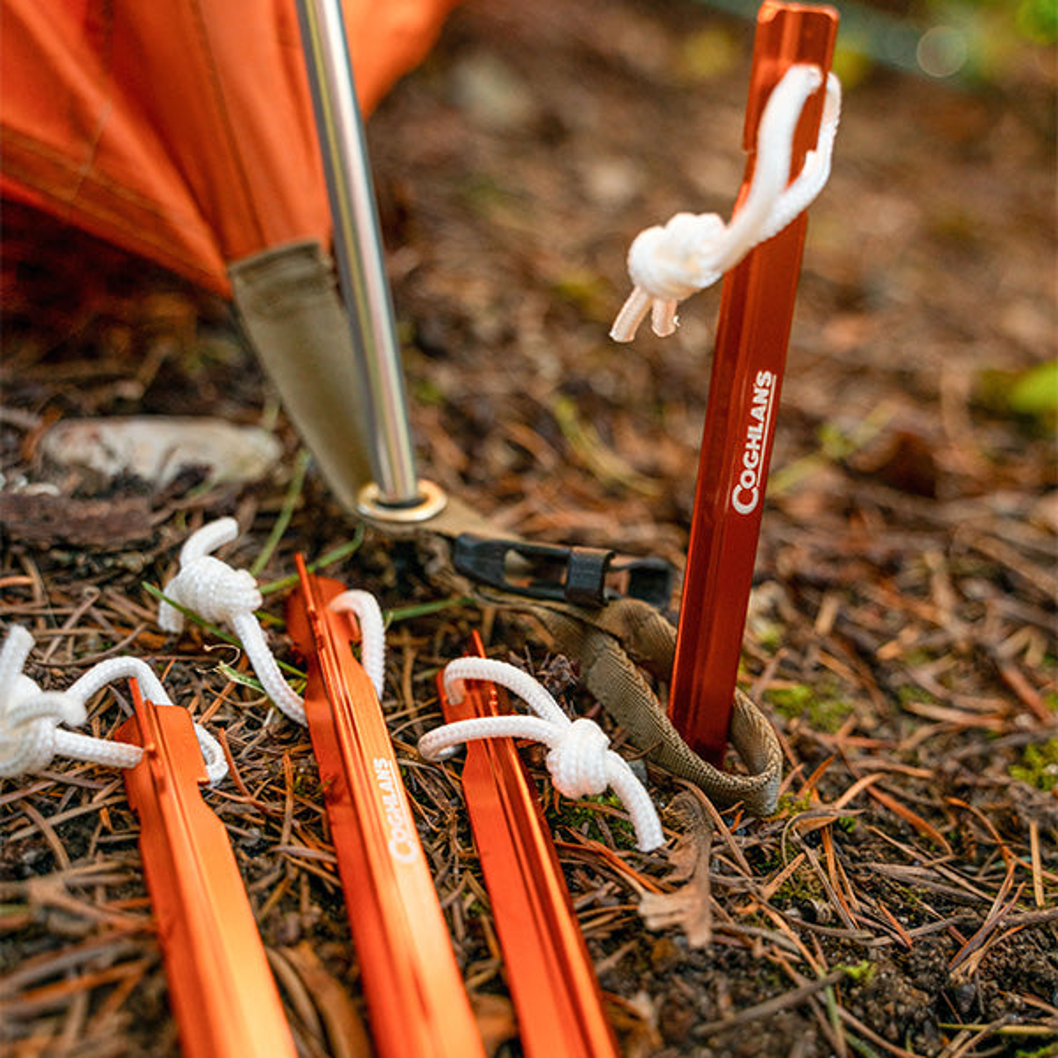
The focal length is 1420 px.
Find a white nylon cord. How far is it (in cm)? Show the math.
Pixel: (752, 226)
Edge pixels: (618, 339), (840, 85)
Span in the image = sqrt((840 - 618)^2 + (339 - 85)^2) = 337 px
Real span: about 5.9 cm
Depth = focal length * real span / span in the image = 1420 * 5.9 / 337 = 24.9 cm
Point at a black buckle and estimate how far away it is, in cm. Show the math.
Pixel: (561, 572)
Edge pixels: (452, 556), (670, 586)
Span in the image = sqrt((670 - 452)^2 + (586 - 556)^2) = 220 px
Real span: about 4.8 cm
Depth = focal length * real span / span in the image = 1420 * 4.8 / 220 = 31.0 cm
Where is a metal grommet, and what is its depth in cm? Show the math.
Pixel: (402, 512)
Edge pixels: (357, 506), (447, 501)
Span in the image = sqrt((447 - 357)^2 + (506 - 501)^2) = 90 px
Real span: about 2.1 cm
Depth = focal length * real span / span in the image = 1420 * 2.1 / 90 = 33.1 cm
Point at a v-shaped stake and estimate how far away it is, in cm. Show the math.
Pixel: (379, 845)
Edge pixels: (298, 556), (436, 1057)
Span in the image = sqrt((436 - 298)^2 + (1057 - 556)^2) = 520 px
Real span: about 9.3 cm
Depth = focal length * real span / span in the image = 1420 * 9.3 / 520 = 25.4 cm
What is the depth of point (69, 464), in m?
0.330
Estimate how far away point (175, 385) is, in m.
0.370
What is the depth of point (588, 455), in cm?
40.2
